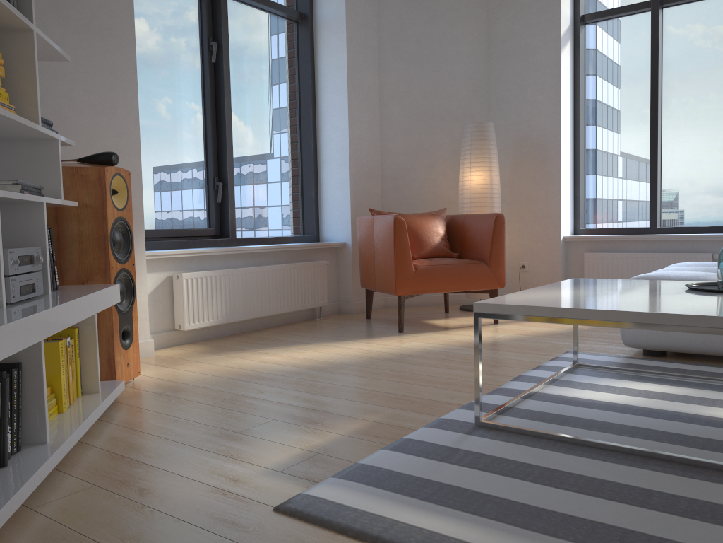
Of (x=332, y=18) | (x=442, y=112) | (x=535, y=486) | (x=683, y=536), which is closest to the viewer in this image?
(x=683, y=536)

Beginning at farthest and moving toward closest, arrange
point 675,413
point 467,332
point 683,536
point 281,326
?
point 281,326
point 467,332
point 675,413
point 683,536

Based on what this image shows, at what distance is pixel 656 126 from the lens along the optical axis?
16.7ft

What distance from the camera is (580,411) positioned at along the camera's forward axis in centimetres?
233

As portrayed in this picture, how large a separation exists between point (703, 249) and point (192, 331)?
3826 mm

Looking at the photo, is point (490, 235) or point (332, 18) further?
point (332, 18)

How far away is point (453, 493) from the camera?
1635 mm

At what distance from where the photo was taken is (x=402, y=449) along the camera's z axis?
1.97 m

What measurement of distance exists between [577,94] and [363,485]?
4.70m

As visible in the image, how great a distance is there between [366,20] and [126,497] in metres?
4.54

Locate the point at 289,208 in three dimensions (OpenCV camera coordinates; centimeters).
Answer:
(-60, -52, 523)

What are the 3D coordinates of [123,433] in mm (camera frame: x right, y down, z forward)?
(-851, 579, 2236)

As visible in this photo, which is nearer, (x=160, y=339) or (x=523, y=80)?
(x=160, y=339)

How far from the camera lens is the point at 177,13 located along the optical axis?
429cm

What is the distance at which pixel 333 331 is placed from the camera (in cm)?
436

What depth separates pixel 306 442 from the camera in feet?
6.87

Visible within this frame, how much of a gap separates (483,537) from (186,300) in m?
2.86

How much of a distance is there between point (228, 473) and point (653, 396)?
1.69 m

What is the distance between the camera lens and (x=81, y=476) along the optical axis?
6.08 feet

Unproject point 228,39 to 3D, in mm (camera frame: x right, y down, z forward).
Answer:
(-956, -1660, 4496)

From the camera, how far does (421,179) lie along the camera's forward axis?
5540 millimetres

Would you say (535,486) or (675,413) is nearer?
(535,486)

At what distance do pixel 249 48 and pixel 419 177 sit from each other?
5.86ft
